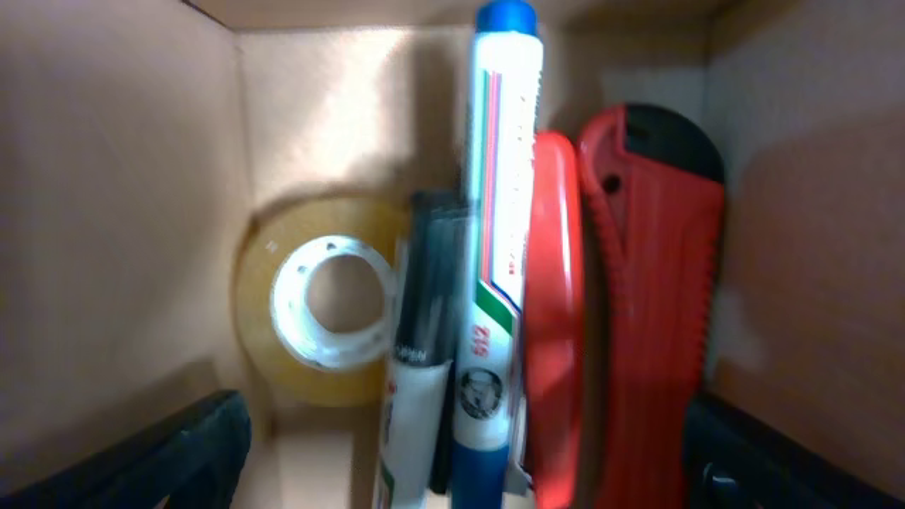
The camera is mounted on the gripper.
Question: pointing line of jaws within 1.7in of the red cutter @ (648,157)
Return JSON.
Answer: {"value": false}

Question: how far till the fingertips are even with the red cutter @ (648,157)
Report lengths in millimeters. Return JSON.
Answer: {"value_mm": 44}

